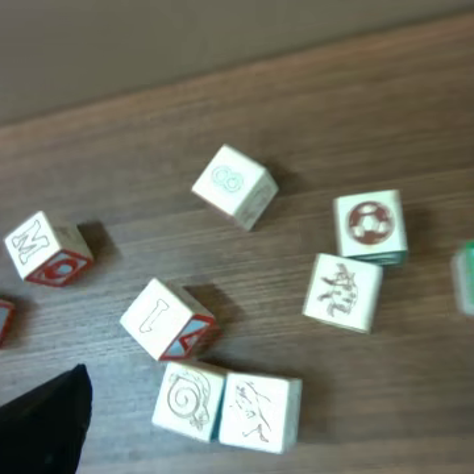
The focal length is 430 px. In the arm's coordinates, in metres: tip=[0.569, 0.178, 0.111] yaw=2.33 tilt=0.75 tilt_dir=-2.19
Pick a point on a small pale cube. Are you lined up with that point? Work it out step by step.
Small pale cube: pixel (345, 282)
Where the gripper would land, going straight down: (340, 379)
Error right in the image ~ 0.007 m
Error up in the image ~ 0.045 m
Image right, in the arm's axes = (cos(yaw), sin(yaw)) = (cos(2.33), sin(2.33)) = (-0.688, 0.725)
Image up, in the arm's axes = (-sin(yaw), cos(yaw)) = (-0.725, -0.688)
Move = error right * image right + error up * image up = 0.007 * (-0.688, 0.725) + 0.045 * (-0.725, -0.688) = (-0.037, -0.026) m
Goal = tip + move = (0.569, 0.178) + (-0.037, -0.026) = (0.532, 0.152) m
Distance to move = sqrt((-0.037)**2 + (-0.026)**2) = 0.045 m
Lined up (within 0.02 m)? 0.045 >= 0.02, so no
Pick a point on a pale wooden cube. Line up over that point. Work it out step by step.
Pale wooden cube: pixel (235, 184)
Where the gripper would land, going straight down: (340, 379)
Error right in the image ~ -0.051 m
Error up in the image ~ 0.099 m
Image right, in the arm's axes = (cos(yaw), sin(yaw)) = (cos(2.33), sin(2.33)) = (-0.688, 0.725)
Image up, in the arm's axes = (-sin(yaw), cos(yaw)) = (-0.725, -0.688)
Move = error right * image right + error up * image up = -0.051 * (-0.688, 0.725) + 0.099 * (-0.725, -0.688) = (-0.037, -0.105) m
Goal = tip + move = (0.569, 0.178) + (-0.037, -0.105) = (0.532, 0.073) m
Distance to move = sqrt((-0.037)**2 + (-0.105)**2) = 0.111 m
Lined up before moving (within 0.02 m)? 0.111 >= 0.02, so no
